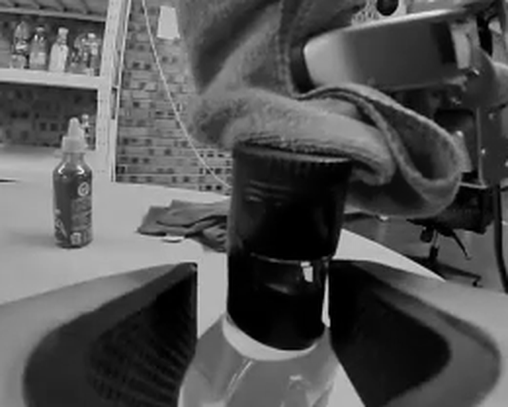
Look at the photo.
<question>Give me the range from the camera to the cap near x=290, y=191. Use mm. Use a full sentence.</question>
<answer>The camera's distance to the cap near x=290, y=191 comes out to 71 millimeters.</answer>
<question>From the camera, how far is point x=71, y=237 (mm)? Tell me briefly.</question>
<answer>The depth of point x=71, y=237 is 390 millimeters.</answer>
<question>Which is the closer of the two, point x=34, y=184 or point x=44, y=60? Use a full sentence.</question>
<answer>Point x=34, y=184 and point x=44, y=60 differ in depth, and the closer of them is point x=34, y=184.</answer>
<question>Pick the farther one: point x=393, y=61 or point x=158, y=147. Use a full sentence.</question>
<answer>Of the pair point x=393, y=61 and point x=158, y=147, the one farther out is point x=158, y=147.</answer>
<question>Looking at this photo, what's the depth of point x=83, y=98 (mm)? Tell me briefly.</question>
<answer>Point x=83, y=98 lies at roughly 1592 millimeters from the camera.</answer>
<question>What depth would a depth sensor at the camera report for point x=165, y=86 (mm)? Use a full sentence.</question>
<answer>Seen from the camera, point x=165, y=86 lies at a depth of 1734 millimeters.</answer>
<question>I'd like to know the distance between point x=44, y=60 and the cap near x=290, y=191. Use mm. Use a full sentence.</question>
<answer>The segment joining point x=44, y=60 and the cap near x=290, y=191 has a length of 1451 millimeters.</answer>
